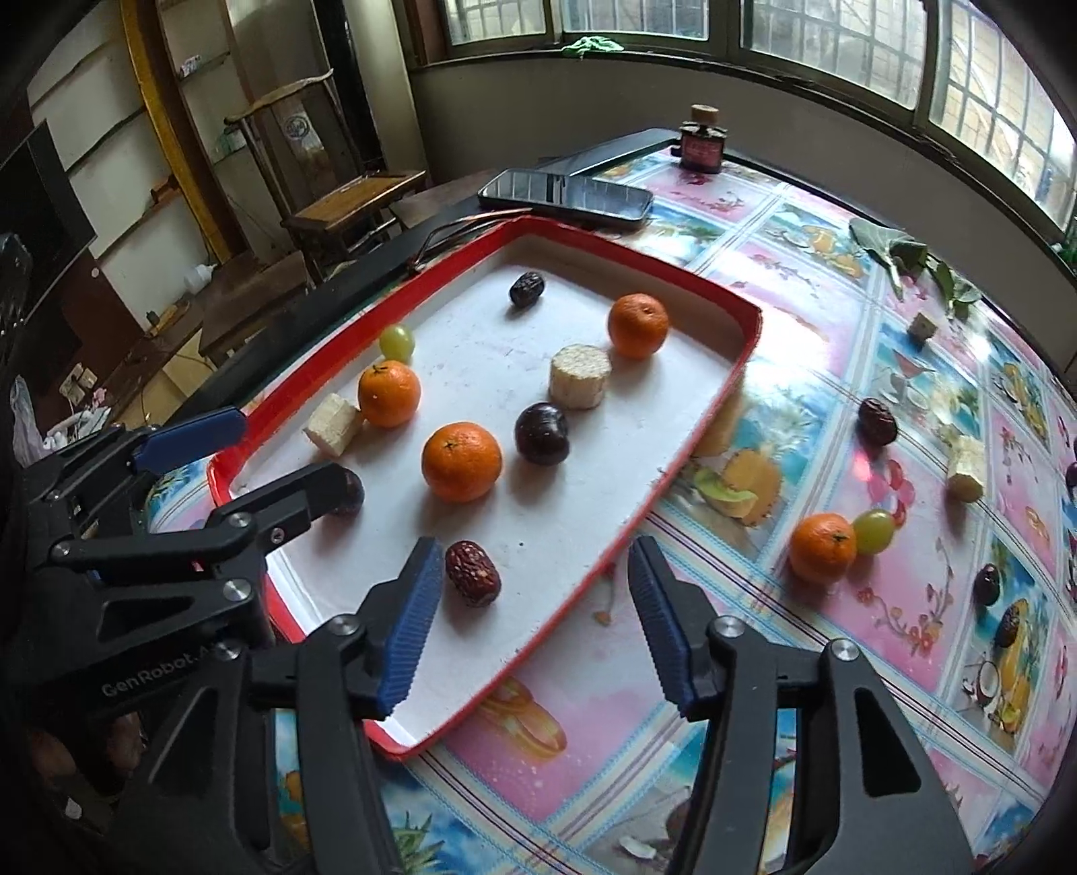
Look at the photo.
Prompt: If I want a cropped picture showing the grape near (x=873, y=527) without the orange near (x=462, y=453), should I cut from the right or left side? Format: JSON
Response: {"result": "left"}

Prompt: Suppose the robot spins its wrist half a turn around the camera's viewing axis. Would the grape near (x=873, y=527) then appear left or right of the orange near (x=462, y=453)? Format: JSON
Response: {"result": "left"}

